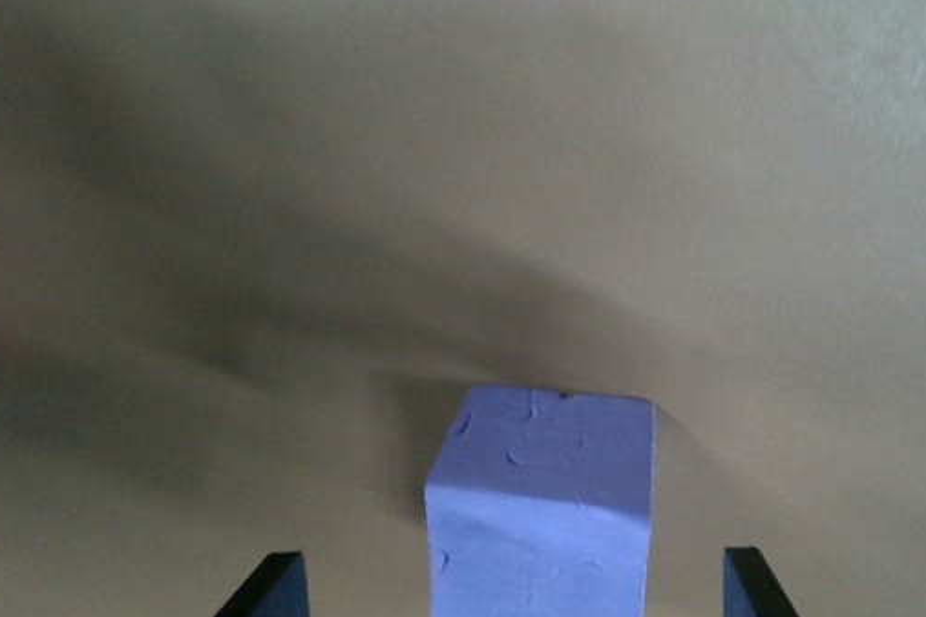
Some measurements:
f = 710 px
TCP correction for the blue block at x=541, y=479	0.005 meters right, then 0.010 meters up
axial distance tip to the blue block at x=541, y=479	0.026 meters
